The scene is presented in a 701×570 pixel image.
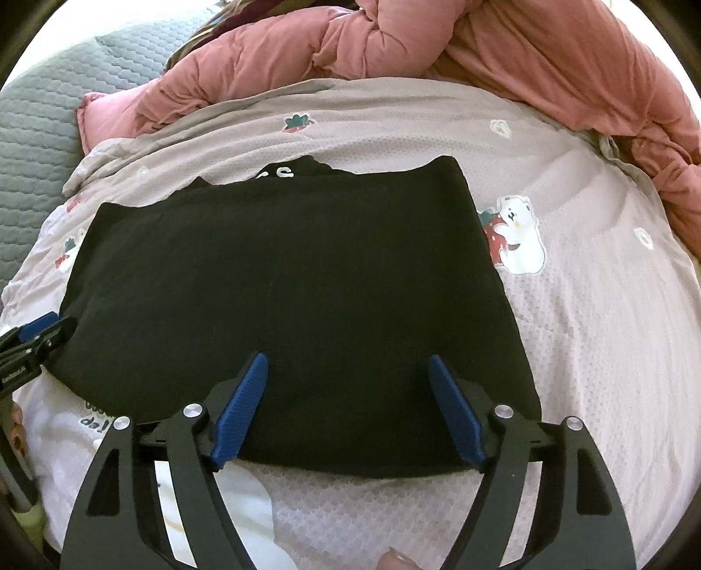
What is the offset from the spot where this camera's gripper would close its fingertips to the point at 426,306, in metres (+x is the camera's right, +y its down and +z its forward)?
(0.039, -0.027, 0.007)

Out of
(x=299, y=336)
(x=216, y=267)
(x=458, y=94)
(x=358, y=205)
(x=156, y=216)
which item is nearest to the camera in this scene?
(x=299, y=336)

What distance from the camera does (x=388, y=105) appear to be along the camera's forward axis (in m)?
0.33

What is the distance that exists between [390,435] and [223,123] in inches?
20.03

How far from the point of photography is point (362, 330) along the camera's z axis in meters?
0.13

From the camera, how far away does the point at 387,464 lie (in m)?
0.10

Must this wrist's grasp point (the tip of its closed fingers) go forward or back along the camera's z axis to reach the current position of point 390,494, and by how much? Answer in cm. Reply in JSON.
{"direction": "back", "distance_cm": 3.7}

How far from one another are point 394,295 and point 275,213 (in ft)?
0.38

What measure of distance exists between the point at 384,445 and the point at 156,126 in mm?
658

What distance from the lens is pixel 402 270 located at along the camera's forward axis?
0.15 meters

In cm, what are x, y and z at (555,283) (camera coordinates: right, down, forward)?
(14.8, -0.3, 15.1)

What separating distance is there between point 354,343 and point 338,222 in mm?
89

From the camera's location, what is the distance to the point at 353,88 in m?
0.35

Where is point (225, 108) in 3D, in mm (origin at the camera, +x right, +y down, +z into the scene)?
(-225, -330, 373)

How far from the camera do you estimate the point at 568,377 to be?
0.353ft

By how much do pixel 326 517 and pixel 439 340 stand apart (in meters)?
0.10

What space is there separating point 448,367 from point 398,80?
1.429 ft

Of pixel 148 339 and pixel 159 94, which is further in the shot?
pixel 159 94

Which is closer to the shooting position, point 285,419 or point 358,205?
point 285,419

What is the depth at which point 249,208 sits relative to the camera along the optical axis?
207mm

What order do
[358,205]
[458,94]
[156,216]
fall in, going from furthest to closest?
[458,94], [156,216], [358,205]

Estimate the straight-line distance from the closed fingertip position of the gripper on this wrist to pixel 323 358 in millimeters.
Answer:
14

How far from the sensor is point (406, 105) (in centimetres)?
32.8

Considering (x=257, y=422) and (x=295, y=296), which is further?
(x=295, y=296)

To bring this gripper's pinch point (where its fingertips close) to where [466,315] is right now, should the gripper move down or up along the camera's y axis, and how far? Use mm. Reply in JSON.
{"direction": "up", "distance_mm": 22}

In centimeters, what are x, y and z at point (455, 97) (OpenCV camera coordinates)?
(16.8, -29.9, 31.8)

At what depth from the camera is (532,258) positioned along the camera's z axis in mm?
166
